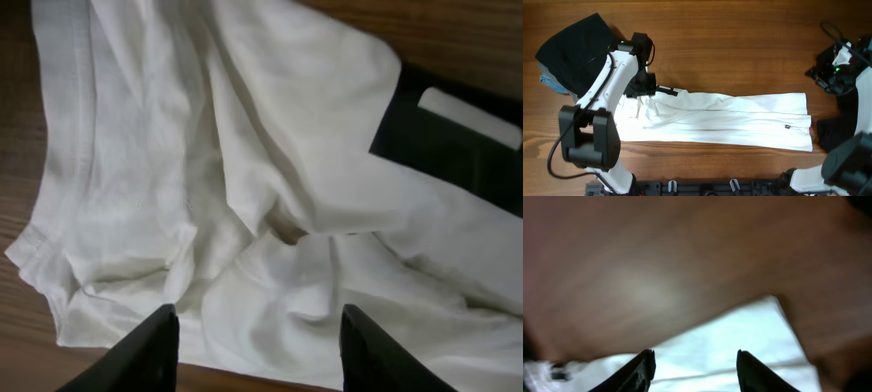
the white cloth near (x=741, y=343) distance (gripper tips):
162 millimetres.
